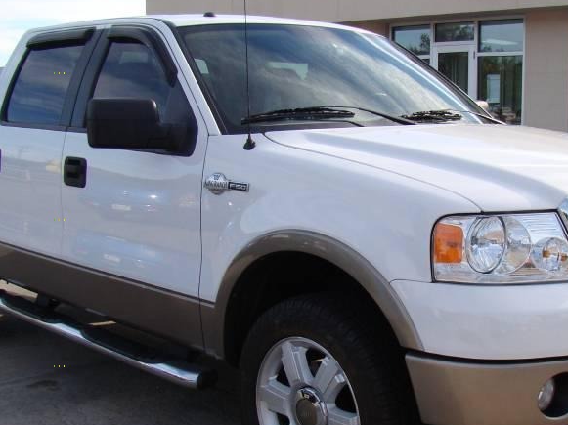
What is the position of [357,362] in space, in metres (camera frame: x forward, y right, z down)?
(3.04, 0.26, 0.53)

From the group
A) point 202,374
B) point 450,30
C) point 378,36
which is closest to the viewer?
point 202,374

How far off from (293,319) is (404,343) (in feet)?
1.73

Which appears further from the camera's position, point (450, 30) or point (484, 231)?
point (450, 30)

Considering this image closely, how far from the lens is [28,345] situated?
6.11 meters

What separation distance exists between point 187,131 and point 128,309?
3.15 feet

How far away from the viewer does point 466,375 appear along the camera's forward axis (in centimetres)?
279

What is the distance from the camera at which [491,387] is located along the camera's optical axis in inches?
109

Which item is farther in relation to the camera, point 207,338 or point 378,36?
point 378,36

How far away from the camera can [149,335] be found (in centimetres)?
435

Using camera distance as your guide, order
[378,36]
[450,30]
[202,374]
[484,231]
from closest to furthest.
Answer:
1. [484,231]
2. [202,374]
3. [378,36]
4. [450,30]

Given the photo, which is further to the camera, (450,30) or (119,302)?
(450,30)

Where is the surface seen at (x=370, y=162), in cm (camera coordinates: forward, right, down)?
(324, 32, -18)

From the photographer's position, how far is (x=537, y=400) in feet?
9.18

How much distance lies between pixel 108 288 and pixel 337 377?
5.19 ft

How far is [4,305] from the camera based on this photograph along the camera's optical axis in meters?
5.32

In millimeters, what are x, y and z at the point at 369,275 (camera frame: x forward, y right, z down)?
(2995, 292, 215)

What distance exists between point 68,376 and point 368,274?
9.73 feet

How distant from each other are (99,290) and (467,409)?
7.32ft

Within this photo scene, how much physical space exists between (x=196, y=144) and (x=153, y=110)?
8.8 inches

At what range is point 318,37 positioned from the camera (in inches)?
179

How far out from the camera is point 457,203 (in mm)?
2891

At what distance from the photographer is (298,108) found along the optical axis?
392 centimetres
